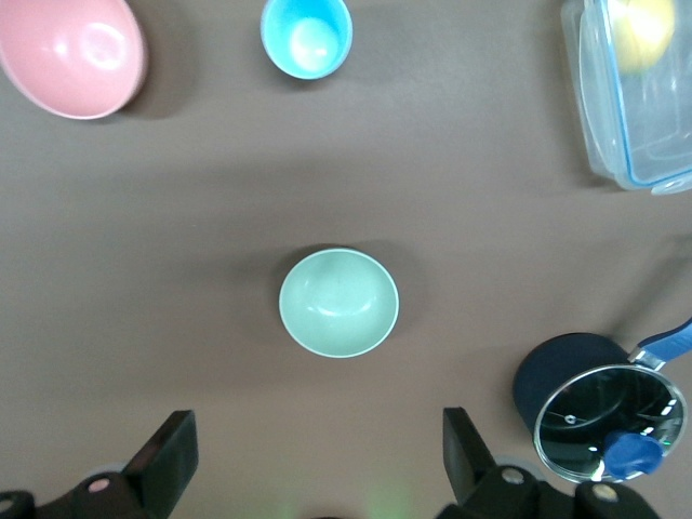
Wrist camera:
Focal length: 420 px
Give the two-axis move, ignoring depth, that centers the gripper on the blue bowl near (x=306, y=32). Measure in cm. The offset is 2.9 centimetres to the left and 25.6 centimetres up.
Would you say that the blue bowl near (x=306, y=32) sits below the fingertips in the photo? No.
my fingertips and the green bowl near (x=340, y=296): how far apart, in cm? Around 35.2 centimetres, I'd say.
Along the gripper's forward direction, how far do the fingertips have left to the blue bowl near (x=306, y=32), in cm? Roughly 28.3 centimetres ahead of the tips.
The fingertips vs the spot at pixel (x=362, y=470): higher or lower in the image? The fingertips are higher in the image.
